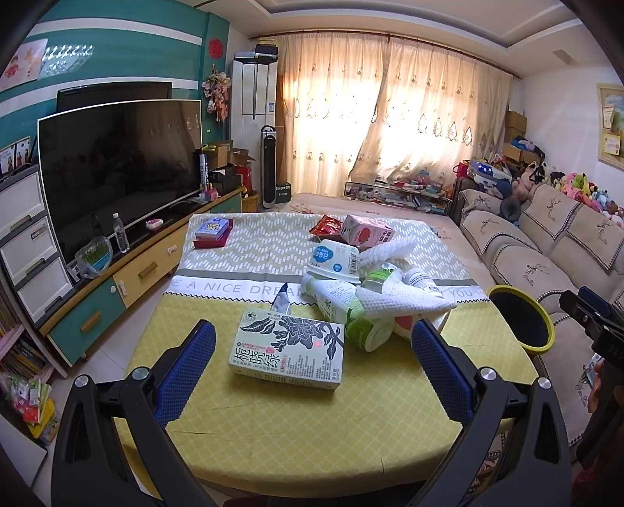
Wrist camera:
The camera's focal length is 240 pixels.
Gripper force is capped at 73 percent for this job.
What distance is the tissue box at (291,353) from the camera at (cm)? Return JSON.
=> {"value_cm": 23.4}
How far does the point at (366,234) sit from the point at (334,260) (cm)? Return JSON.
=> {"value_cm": 14.2}
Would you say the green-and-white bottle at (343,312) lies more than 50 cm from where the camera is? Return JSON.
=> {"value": false}
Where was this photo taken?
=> It was taken in a living room with a cloth-covered table in the middle.
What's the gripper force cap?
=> 73 percent
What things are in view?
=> TV, sofa, curtains, table, boxes, packets, bin, stuffed toys
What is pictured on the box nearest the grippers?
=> A dark flower with leaves
